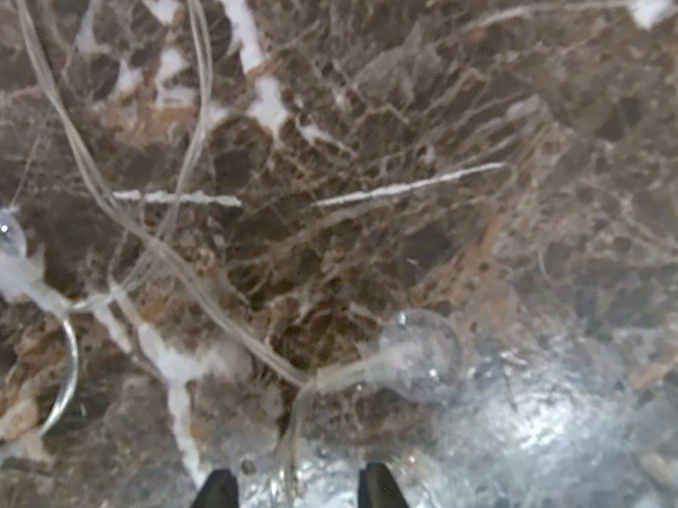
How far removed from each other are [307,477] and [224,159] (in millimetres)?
70

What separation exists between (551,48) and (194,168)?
0.08 meters

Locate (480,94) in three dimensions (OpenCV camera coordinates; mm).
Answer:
(29, -31, 100)

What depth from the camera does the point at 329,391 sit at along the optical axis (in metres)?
0.11

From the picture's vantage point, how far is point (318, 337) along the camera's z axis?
0.11 m

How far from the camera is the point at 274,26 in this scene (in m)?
0.10

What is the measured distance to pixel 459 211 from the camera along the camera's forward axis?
104 mm

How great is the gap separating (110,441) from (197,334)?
0.107 ft

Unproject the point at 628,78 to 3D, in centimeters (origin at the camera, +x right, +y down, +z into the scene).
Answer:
(5.8, -3.4, 10.0)

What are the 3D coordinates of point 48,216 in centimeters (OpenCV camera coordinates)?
(-6.6, -0.8, 10.1)

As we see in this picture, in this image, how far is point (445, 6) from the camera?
97 mm

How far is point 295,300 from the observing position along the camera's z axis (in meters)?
0.11

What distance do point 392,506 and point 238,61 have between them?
84 millimetres

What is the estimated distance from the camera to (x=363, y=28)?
0.10 meters

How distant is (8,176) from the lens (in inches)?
3.90

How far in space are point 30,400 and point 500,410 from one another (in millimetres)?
108

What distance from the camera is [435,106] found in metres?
0.10

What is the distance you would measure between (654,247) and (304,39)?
0.276ft
